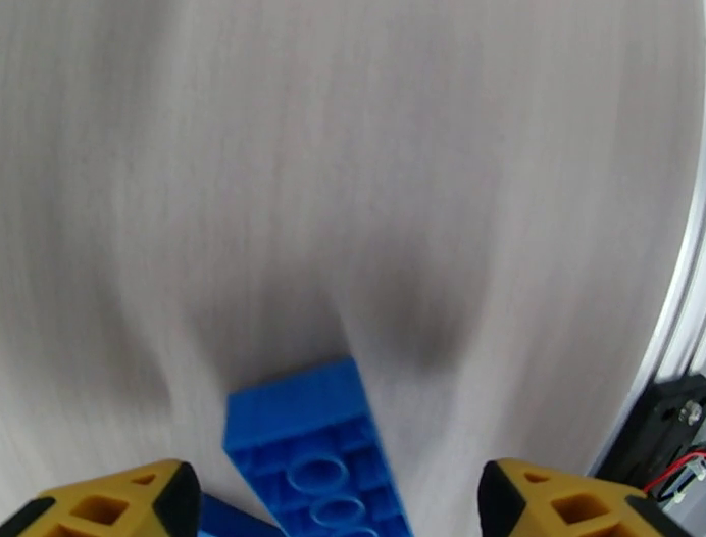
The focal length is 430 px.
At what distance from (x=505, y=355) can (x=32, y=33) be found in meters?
0.146

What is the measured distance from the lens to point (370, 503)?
0.302 feet

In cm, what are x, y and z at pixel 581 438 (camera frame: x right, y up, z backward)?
(8.5, -6.3, -13.4)

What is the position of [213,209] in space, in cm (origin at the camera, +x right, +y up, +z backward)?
(-2.9, 1.2, -8.5)

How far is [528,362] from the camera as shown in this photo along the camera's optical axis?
11.4 centimetres

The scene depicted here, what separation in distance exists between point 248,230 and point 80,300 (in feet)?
0.150

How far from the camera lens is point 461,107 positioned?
0.086 meters

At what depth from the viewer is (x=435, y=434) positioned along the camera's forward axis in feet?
0.386

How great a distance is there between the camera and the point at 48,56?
66 millimetres

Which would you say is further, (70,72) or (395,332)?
(395,332)

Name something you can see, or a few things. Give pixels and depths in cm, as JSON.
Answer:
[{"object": "upturned long blue brick", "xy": [319, 470], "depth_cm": 8.8}]

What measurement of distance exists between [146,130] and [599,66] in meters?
0.108

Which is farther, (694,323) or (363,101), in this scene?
(694,323)

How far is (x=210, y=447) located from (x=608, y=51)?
0.151m

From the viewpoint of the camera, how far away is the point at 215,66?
7.5cm

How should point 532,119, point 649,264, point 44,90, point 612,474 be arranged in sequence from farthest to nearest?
point 612,474 > point 649,264 > point 532,119 > point 44,90

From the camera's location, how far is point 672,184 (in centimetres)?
10.2

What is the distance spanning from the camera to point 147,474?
0.253ft
